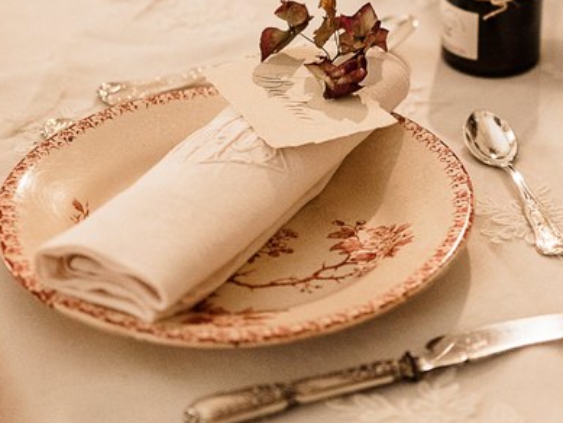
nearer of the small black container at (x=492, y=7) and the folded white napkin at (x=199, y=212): The folded white napkin
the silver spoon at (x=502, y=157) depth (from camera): 118.2 cm
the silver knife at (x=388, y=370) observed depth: 100.8 cm
